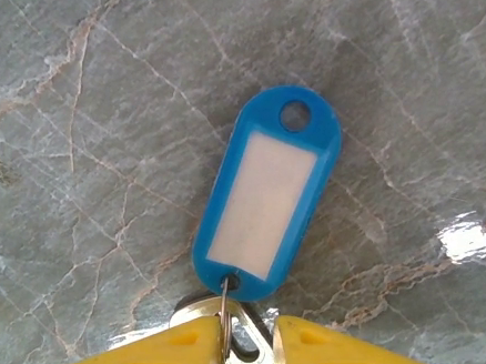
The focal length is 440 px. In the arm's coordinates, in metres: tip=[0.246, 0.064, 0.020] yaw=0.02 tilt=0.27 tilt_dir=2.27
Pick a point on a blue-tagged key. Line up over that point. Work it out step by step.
Blue-tagged key: pixel (269, 188)
Going straight down, the gripper lands at: (254, 318)
Offset right in the picture ≈ 0.004 m
Offset up in the picture ≈ 0.032 m
Picture right, in the arm's axes = (cos(yaw), sin(yaw)) = (cos(0.02), sin(0.02)) = (1.000, 0.020)
Picture up, in the arm's axes = (-sin(yaw), cos(yaw)) = (-0.020, 1.000)
Move = offset right × picture right + offset up × picture up = 0.004 × (1.000, 0.020) + 0.032 × (-0.020, 1.000) = (0.003, 0.032) m
Target = tip + move = (0.246, 0.064) + (0.003, 0.032) = (0.249, 0.096) m
Length of the move = √(0.003² + 0.032²) = 0.032 m
Lined up before moving (within 0.02 m)? 0.032 ≥ 0.02, so no
